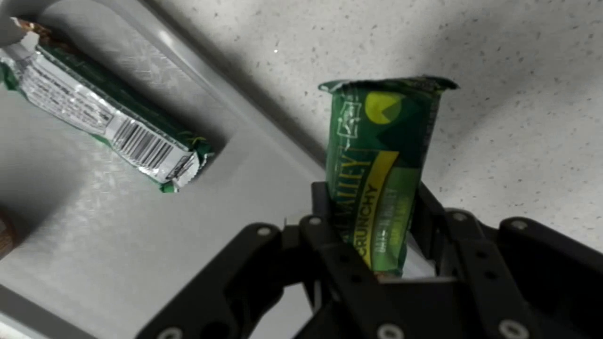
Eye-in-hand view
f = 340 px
(1) How far do you reckon the spot at (x=241, y=207) is from the Nature Valley Crunchy bar located at (x=377, y=170)?
[a] 7.7 cm
[b] 15.0 cm
Solution: [b] 15.0 cm
(2) the Nature Valley Crunchy bar located at (x=377, y=170) vs the spot at (x=241, y=207), which is further away
[a] the Nature Valley Crunchy bar located at (x=377, y=170)
[b] the spot at (x=241, y=207)
Solution: [b] the spot at (x=241, y=207)
(3) camera to the spot at (x=484, y=284) distance pls
[a] 8.3 cm
[b] 4.7 cm
Solution: [a] 8.3 cm
(4) Quick check: how far is the spot at (x=23, y=44) from the spot at (x=397, y=60)?
[a] 11.6 cm
[b] 23.4 cm
Solution: [b] 23.4 cm
(5) Depth of the spot at (x=397, y=60) from the viewer?
[a] 21.7 cm
[b] 11.1 cm
[c] 5.7 cm
Solution: [a] 21.7 cm
(6) How far is the spot at (x=23, y=44) from where the picture was taken?
[a] 21.5 cm
[b] 12.2 cm
Solution: [a] 21.5 cm
